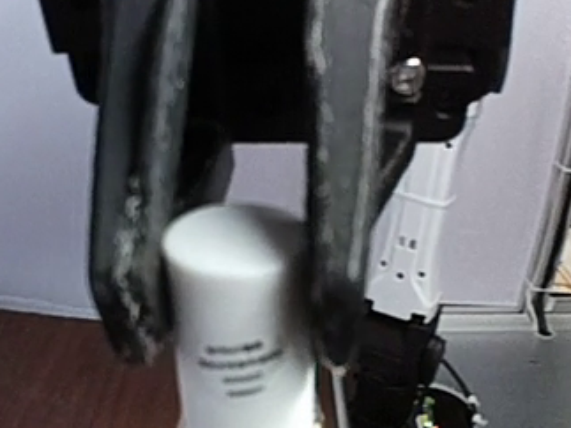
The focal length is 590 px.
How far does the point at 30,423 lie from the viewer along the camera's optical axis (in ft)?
1.761

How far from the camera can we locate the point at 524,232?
0.746 metres

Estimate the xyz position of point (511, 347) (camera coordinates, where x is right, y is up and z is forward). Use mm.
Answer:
(289, -171, 711)

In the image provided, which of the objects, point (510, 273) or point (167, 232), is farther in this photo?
point (510, 273)

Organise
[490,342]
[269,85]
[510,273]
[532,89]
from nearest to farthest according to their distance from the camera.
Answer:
[269,85], [532,89], [490,342], [510,273]

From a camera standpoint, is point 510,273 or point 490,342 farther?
point 510,273

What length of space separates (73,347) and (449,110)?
2.090 feet

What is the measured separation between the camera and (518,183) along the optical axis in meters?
0.719

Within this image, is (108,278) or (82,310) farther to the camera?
(82,310)

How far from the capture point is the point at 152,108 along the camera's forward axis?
0.060 meters

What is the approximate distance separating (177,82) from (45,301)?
0.756 meters

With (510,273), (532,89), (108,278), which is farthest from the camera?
(510,273)

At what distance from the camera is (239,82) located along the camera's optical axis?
0.109 metres

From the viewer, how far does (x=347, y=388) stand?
62.6cm

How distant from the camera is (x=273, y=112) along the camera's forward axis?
11.2 centimetres

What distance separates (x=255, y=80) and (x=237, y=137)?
12 mm

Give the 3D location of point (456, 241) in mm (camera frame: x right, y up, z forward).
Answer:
(222, -36, 750)

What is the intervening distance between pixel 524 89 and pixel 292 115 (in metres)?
0.641

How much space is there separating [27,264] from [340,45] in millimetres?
763

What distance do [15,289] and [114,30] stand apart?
0.778 m

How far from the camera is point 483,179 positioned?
0.716 m

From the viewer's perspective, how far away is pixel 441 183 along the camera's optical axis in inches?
18.33

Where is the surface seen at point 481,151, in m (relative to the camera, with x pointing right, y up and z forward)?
(0.241, 0.075, 0.701)
